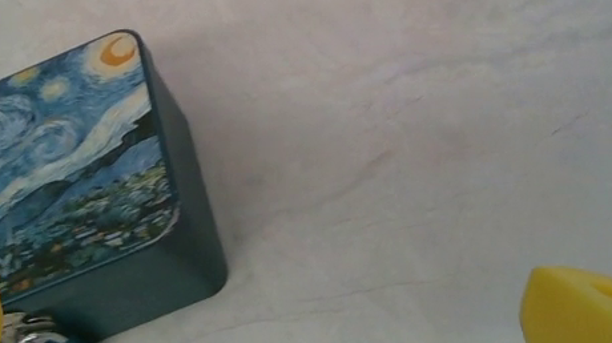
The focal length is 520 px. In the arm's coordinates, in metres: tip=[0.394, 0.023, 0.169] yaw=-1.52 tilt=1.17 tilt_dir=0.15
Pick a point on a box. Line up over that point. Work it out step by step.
Box: at (5, 180)
Where the gripper would land: below the image
Offset right in the image: about -0.138 m
Offset up in the image: about 0.092 m
Image right, in the arm's axes = (cos(yaw), sin(yaw)) = (cos(-1.52), sin(-1.52)) = (0.051, -0.999)
Image up, in the arm's axes = (-sin(yaw), cos(yaw)) = (0.999, 0.051)
Move = offset right * image right + offset up * image up = -0.138 * (0.051, -0.999) + 0.092 * (0.999, 0.051) = (0.085, 0.143) m
Goal = tip + move = (0.394, 0.023) + (0.085, 0.143) = (0.479, 0.166) m
Length of the move = sqrt(0.085^2 + 0.143^2) = 0.166 m
Lined up to begin with (within 0.02 m)? 0.166 >= 0.02, so no
